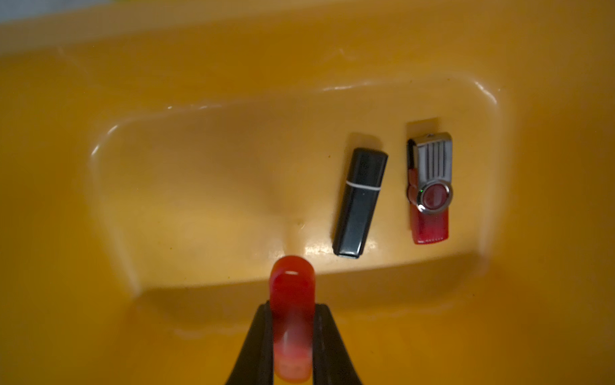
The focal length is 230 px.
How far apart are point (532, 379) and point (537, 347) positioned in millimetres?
14

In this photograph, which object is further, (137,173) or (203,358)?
(203,358)

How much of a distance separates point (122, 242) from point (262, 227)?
83mm

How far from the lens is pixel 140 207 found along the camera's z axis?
122 mm

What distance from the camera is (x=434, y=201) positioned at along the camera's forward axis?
11.7cm

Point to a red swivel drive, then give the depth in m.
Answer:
(430, 189), 0.115 m

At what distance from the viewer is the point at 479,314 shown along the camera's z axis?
14.1 centimetres

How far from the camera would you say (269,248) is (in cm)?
13.3

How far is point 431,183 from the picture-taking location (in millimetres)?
114

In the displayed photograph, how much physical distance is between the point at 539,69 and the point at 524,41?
0.72 inches

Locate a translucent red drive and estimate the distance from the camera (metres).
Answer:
(292, 287), 0.080 metres

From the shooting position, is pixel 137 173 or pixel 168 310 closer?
pixel 137 173

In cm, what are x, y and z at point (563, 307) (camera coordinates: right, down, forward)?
(11.7, 5.0, 10.9)

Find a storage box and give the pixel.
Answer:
[67, 77]

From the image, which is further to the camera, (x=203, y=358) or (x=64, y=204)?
(x=203, y=358)

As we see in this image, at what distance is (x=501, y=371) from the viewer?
0.122 meters

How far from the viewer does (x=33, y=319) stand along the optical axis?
90 millimetres

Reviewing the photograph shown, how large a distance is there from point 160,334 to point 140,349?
0.012m

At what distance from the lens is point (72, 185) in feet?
0.346

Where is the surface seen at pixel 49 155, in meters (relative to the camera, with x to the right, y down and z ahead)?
(-0.113, -0.015, 0.093)

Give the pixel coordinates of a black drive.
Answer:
[360,203]
